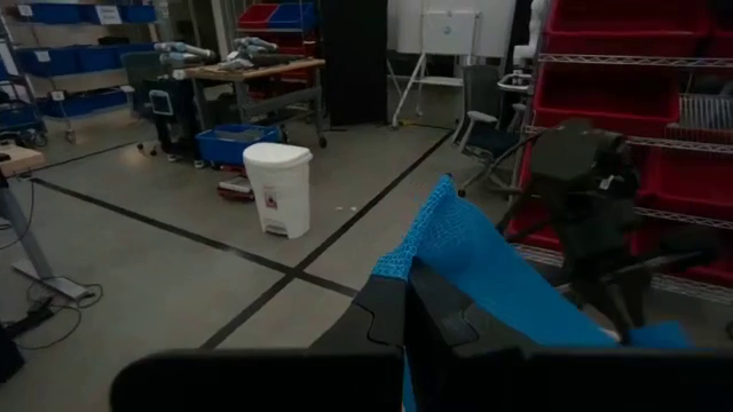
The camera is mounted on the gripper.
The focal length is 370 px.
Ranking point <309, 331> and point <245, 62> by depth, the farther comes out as point <245, 62>.
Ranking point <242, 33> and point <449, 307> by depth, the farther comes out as point <242, 33>.
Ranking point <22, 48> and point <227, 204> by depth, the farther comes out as point <22, 48>.
